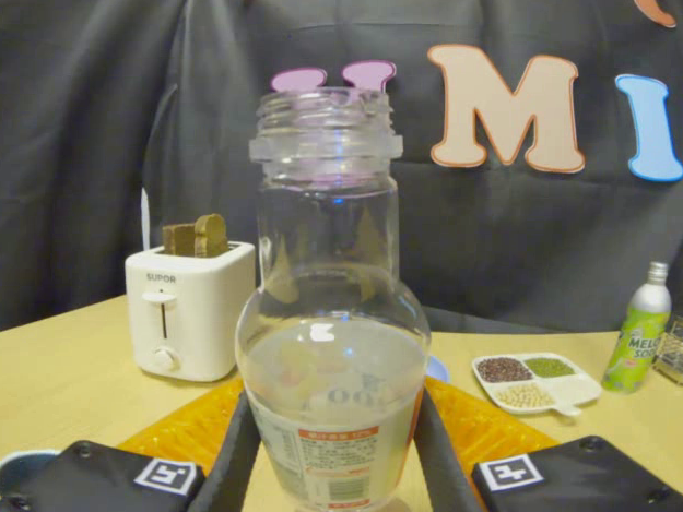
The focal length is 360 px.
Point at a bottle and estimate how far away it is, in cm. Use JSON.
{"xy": [331, 326], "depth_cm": 9.6}
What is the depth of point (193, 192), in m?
0.903
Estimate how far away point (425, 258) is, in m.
0.772
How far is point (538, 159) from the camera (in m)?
0.667
